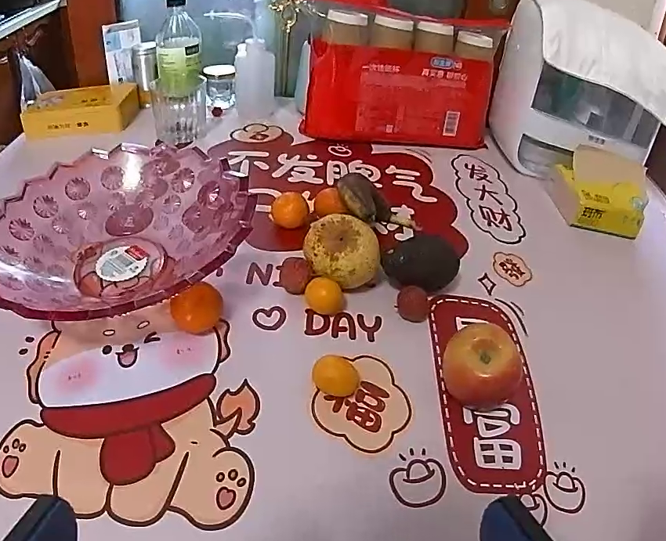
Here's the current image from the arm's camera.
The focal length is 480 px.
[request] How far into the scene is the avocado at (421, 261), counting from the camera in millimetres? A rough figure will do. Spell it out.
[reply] four hundred forty-six millimetres
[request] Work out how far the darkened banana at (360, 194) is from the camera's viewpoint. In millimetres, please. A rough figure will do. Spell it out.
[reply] four hundred fifty-three millimetres
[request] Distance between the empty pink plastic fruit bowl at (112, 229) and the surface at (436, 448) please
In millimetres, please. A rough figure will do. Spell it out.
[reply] four hundred two millimetres
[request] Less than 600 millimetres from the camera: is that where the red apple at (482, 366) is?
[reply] yes
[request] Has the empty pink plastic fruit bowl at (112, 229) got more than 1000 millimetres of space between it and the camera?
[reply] no
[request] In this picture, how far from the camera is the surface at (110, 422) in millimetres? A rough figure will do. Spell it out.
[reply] three hundred twenty-eight millimetres
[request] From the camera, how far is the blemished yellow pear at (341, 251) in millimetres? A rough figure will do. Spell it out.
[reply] four hundred twenty-nine millimetres
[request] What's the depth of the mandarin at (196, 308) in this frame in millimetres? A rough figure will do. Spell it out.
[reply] three hundred eighty-nine millimetres
